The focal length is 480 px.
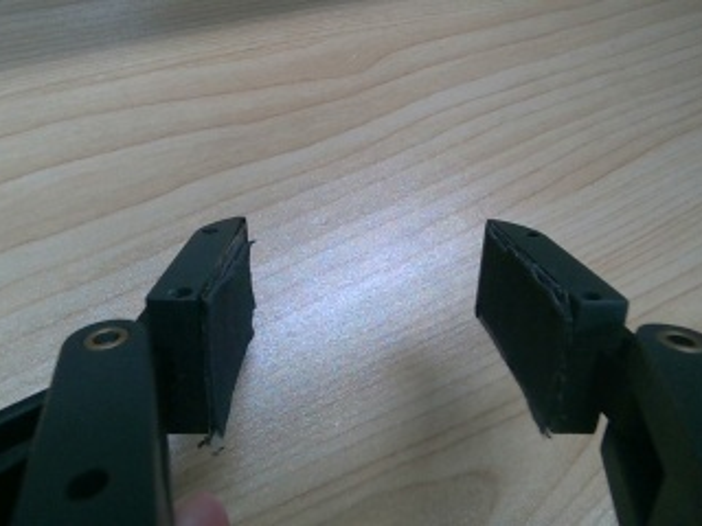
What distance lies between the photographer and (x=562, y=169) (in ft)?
0.53

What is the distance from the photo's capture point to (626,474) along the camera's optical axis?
2.66 inches

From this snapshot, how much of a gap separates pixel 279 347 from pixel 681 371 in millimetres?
77

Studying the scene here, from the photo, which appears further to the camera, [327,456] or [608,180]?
[608,180]

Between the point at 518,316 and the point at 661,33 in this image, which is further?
the point at 661,33

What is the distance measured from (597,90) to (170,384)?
0.623 ft

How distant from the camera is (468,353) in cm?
12.2

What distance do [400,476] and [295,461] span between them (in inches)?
0.92

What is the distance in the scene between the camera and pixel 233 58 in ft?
0.49

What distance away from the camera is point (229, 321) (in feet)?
0.27

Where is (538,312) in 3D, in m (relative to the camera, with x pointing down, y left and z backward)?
(0.008, -0.032, -0.082)

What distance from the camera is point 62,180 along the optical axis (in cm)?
11.7

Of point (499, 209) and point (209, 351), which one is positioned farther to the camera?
point (499, 209)

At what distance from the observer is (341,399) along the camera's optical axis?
0.357ft

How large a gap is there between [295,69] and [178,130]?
46mm

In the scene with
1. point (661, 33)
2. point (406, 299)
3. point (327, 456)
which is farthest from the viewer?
point (661, 33)

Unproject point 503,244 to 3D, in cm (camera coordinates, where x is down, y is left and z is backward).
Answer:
(-0.4, -2.9, -9.3)

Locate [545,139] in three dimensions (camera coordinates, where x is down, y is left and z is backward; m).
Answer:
(-0.043, -0.067, -0.167)

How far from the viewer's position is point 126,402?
0.188 feet

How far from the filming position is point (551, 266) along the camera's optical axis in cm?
8.2

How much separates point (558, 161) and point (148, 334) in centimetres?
14.4

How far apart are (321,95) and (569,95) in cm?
9.8

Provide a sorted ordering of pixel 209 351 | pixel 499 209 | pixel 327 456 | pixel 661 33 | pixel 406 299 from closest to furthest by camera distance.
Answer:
pixel 209 351, pixel 327 456, pixel 406 299, pixel 499 209, pixel 661 33
